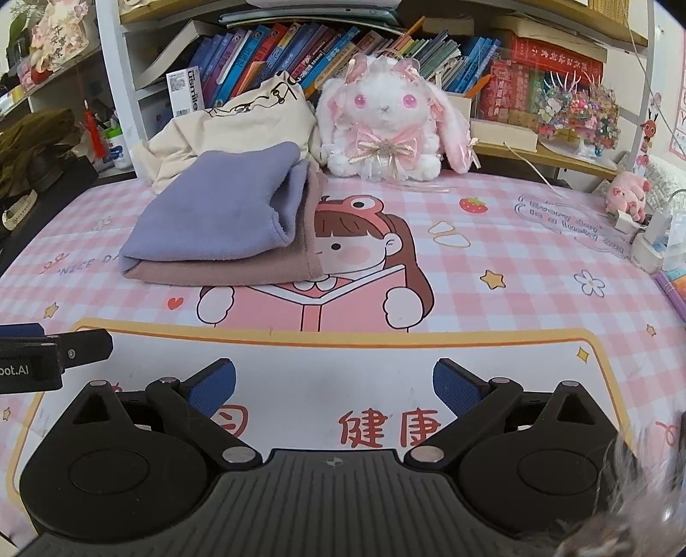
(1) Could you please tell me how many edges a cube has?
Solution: Twelve edges.
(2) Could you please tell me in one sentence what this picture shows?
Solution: A dark robotic arm or gripper reaches over a desk with a cartoon-print cover, where folded fabric lies in front of a plush rabbit and a row of books.
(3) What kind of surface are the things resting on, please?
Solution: They are on a desk with a pink and white checked cover printed with cartoon designs.
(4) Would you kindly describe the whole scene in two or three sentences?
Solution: Black gripper parts with blue pads fill the foreground, above a desk covered in a decorative cartoon print. Blue and brownish folded cloths lie towards the back, next to a cream cloth bag and a fluffy toy rabbit with a bow. Behind them, shelves hold many colourful books, and small ornaments and a pink plush toy sit on the right.
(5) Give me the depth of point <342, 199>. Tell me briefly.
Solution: 385mm, roughly.
